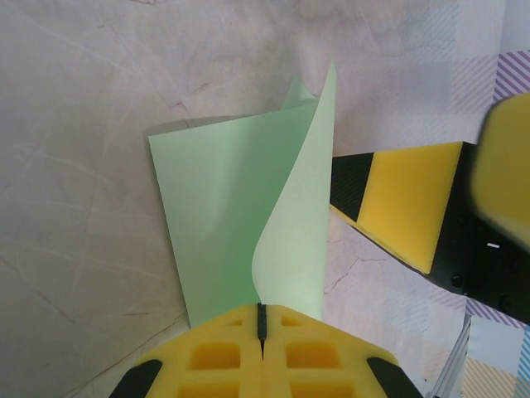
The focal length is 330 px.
In this image, how far are the gripper's fingertips from the plane at x=224, y=208? (Unit: centimeters)
3.5 cm from the fingertips.
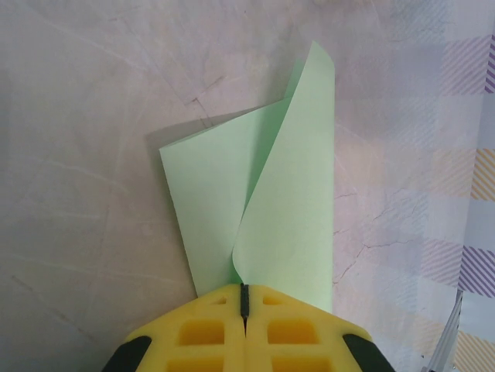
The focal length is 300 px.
In this image, how far are the gripper's fingertips from the paper plane at x=297, y=201? (Unit: centimeters)
3.7 cm from the fingertips.
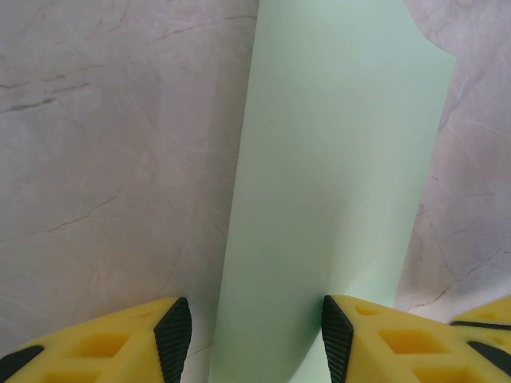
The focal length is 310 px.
In this image, how far are the gripper's fingertips from the sheet at x=335, y=159? (Unit: centimeters)
5.4 cm from the fingertips.
